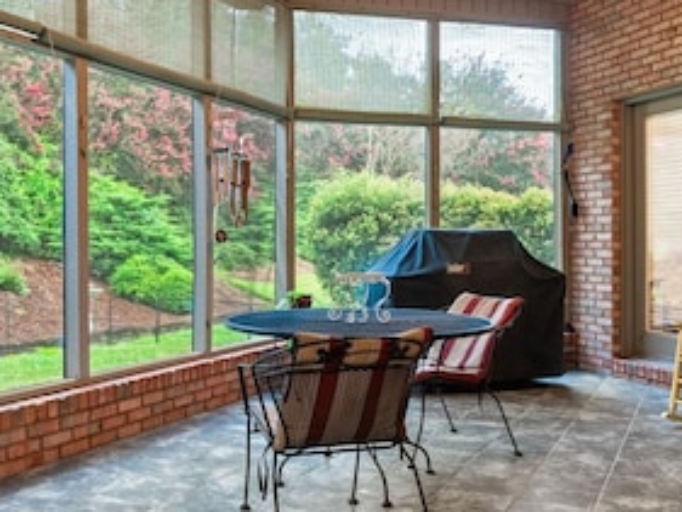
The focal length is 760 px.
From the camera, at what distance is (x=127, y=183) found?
14.0ft

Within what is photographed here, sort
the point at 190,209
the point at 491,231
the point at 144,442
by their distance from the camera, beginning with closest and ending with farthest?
the point at 144,442 → the point at 190,209 → the point at 491,231

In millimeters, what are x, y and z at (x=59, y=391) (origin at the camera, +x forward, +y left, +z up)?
(3692, 1425, -686)

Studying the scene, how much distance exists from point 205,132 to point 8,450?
237cm

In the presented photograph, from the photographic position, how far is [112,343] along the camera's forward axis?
13.6ft

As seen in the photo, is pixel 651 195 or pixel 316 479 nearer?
pixel 316 479

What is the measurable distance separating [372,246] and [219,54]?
6.66 feet

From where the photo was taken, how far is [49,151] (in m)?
3.72

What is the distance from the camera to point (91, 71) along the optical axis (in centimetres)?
394

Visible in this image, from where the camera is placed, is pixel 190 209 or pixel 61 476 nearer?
pixel 61 476

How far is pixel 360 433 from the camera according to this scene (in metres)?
2.67

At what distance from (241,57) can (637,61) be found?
308cm

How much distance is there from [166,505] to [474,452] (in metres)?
1.64

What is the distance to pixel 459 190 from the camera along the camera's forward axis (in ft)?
21.3

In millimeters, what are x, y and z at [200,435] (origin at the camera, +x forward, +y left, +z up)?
(4092, 780, -982)

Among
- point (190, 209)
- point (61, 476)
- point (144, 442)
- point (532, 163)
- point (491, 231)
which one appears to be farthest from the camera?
point (532, 163)

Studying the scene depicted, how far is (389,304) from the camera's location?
528 centimetres

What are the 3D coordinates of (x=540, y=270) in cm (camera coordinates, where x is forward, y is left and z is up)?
(568, -140, -10)

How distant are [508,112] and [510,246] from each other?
1501 mm

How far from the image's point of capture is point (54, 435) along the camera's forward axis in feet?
11.6

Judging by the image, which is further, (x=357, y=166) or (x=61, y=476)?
(x=357, y=166)

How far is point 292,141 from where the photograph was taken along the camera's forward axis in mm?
5796

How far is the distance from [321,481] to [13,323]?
5.41 ft
